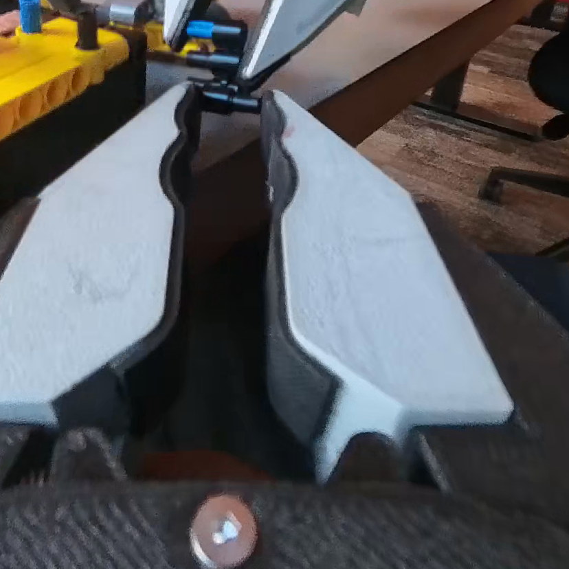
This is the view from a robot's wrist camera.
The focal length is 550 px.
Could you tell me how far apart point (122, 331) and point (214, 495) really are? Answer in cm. 2.5
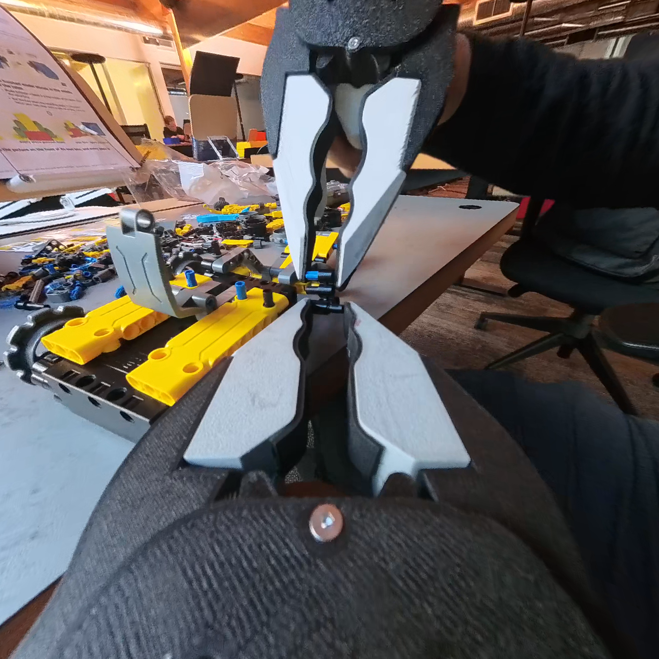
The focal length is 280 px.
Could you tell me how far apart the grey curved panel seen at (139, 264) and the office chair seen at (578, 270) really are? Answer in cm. 100.0
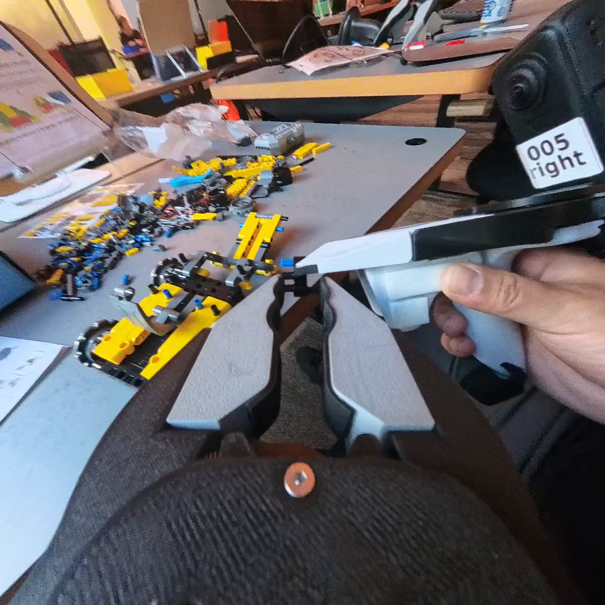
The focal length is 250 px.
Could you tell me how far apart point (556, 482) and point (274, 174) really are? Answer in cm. 44.0
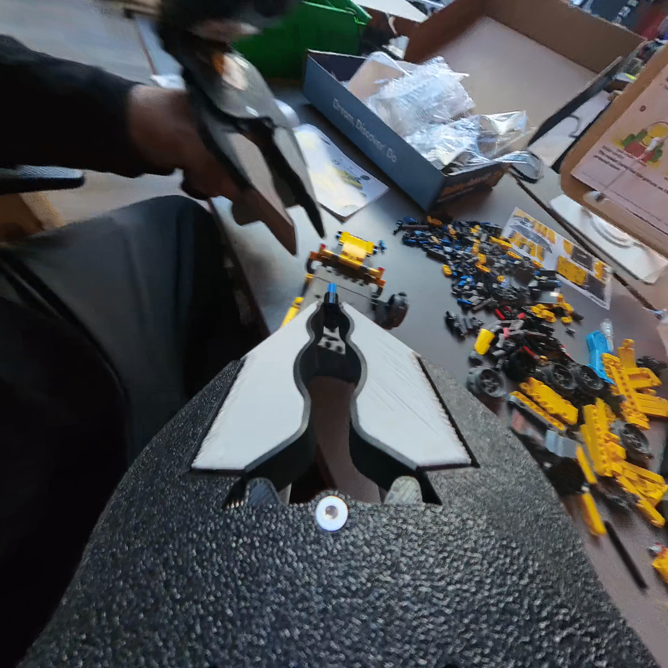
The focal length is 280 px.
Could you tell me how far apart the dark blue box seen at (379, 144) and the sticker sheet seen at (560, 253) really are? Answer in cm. 34.7
